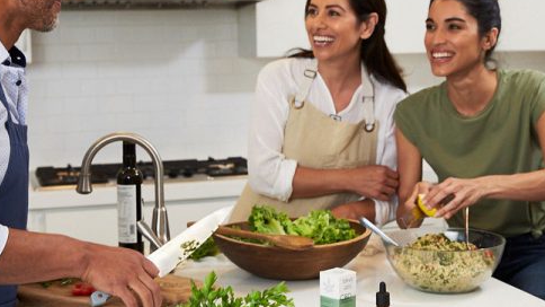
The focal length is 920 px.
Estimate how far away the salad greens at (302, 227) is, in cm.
229.7
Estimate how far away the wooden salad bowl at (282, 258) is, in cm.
219.5
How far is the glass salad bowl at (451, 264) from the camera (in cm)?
211.7
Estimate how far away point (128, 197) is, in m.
2.316
